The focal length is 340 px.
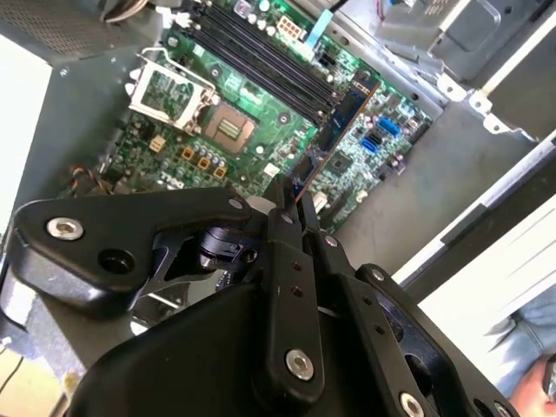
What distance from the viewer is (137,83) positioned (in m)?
0.293

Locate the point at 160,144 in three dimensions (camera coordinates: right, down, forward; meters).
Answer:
(-0.114, -0.062, 0.335)

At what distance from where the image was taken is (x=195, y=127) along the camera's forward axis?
333mm

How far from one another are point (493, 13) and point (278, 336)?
345mm

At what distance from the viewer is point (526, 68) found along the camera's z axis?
25.1 cm

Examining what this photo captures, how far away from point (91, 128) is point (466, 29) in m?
0.329

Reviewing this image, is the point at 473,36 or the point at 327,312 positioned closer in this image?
the point at 327,312

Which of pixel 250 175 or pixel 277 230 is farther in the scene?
pixel 250 175

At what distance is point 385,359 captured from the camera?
2.82 inches

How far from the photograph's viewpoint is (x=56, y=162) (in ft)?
0.816

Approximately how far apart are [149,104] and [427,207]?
264 mm

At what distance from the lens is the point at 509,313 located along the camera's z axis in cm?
48.0

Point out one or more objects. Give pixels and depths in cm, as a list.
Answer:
- stick (343, 122): 14.8 cm

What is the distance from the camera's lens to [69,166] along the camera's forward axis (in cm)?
27.8

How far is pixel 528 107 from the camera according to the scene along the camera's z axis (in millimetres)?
225

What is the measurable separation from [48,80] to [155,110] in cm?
13.7

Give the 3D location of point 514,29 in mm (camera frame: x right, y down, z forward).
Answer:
(203, -152, 291)
